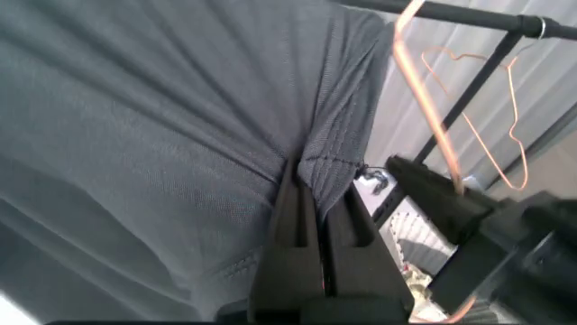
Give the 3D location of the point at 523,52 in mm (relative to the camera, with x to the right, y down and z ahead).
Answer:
(979, -467, 1204)

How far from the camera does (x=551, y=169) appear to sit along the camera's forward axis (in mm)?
1358

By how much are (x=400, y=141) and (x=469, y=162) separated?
55.1 cm

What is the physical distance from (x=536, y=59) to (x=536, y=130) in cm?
50.7

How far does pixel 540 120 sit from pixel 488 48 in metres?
0.652

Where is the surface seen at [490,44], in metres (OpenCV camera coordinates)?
(0.812, -0.480, 1.156)

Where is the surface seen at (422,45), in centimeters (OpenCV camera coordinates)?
(52.1, -46.1, 112.3)

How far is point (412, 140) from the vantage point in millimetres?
1545

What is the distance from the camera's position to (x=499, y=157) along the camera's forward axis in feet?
5.568

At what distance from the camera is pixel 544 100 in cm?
141.6

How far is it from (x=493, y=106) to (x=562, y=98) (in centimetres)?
32.4

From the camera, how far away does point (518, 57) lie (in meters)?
1.215

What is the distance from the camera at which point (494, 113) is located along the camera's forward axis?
1.448m

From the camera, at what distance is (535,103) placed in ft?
4.687

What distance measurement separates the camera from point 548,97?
140.3 cm

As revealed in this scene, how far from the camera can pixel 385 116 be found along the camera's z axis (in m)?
1.374
